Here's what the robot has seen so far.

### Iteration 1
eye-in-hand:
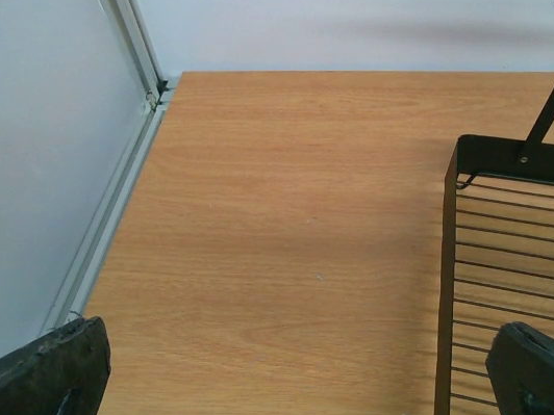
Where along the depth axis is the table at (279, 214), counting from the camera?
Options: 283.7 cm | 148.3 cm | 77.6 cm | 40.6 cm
40.6 cm

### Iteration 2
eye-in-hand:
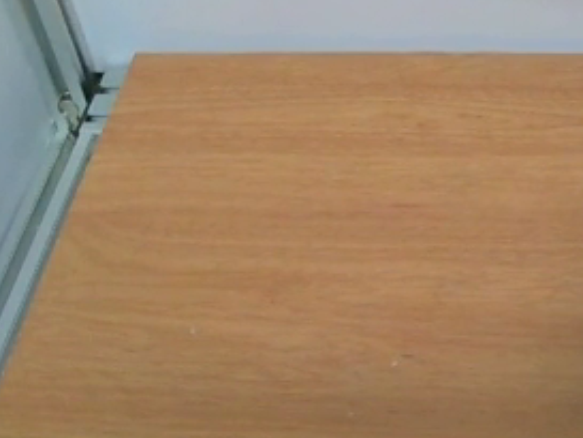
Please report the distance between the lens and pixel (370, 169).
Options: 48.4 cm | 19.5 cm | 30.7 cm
48.4 cm
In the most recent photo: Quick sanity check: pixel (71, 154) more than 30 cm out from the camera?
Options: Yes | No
Yes
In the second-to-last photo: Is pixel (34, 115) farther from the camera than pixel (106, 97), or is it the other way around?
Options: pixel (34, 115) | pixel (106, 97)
pixel (106, 97)
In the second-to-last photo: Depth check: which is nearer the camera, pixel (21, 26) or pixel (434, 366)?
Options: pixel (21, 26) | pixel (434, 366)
pixel (434, 366)
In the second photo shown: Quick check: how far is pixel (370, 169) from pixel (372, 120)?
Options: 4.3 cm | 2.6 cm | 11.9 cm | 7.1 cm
4.3 cm
